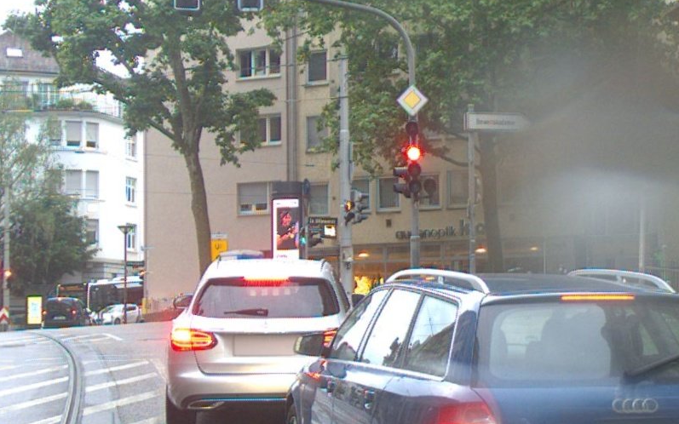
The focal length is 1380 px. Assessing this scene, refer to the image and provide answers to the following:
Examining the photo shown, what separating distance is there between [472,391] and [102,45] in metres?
45.9

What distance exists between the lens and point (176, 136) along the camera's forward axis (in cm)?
5407

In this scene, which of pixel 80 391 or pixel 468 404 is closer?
pixel 468 404

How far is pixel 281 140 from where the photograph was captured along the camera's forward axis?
2531 inches

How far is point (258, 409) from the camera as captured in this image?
1151 cm

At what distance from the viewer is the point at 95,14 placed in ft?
186

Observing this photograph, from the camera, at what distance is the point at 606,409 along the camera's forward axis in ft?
17.8

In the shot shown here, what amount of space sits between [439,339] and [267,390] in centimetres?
564

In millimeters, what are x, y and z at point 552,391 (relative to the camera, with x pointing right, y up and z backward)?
(846, -681, -5408)

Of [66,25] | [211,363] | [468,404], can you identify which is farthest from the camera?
[66,25]

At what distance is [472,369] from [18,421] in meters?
8.54

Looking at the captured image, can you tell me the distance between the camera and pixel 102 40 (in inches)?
1963

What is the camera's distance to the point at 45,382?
1728cm

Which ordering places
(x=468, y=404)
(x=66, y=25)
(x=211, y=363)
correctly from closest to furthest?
(x=468, y=404), (x=211, y=363), (x=66, y=25)

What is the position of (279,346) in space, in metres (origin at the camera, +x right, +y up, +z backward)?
(-0.49, -1.06, -11.50)

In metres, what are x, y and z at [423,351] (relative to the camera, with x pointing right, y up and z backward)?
(0.38, -0.60, -6.22)

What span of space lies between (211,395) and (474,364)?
6.24 m

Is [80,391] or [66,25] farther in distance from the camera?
[66,25]

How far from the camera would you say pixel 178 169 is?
66638mm

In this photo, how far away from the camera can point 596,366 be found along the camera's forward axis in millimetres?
5521

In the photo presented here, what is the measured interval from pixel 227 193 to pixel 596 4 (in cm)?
2163

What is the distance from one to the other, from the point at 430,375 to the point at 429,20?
4377 cm

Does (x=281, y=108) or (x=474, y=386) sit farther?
(x=281, y=108)
